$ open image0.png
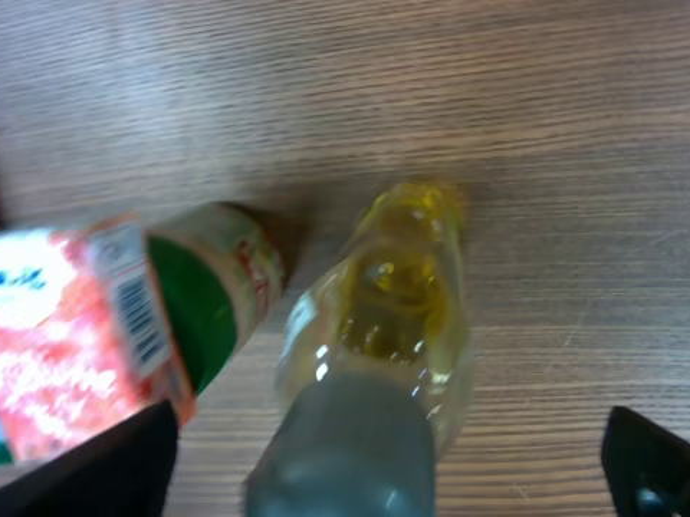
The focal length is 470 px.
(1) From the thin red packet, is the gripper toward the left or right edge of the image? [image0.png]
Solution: right
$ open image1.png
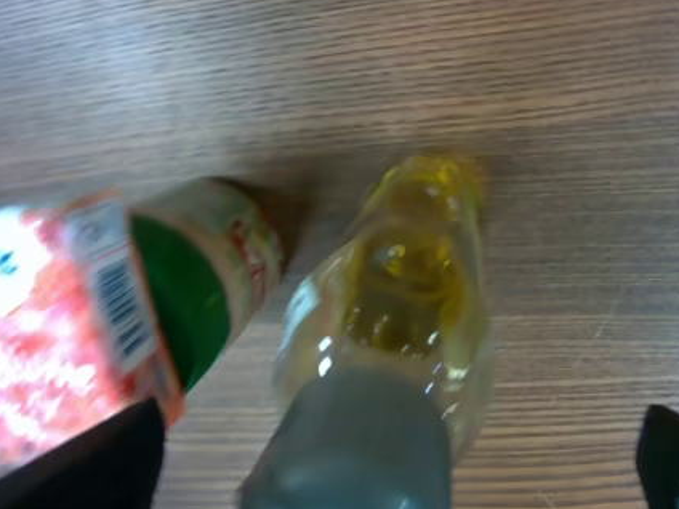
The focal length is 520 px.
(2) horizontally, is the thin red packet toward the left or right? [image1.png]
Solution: left
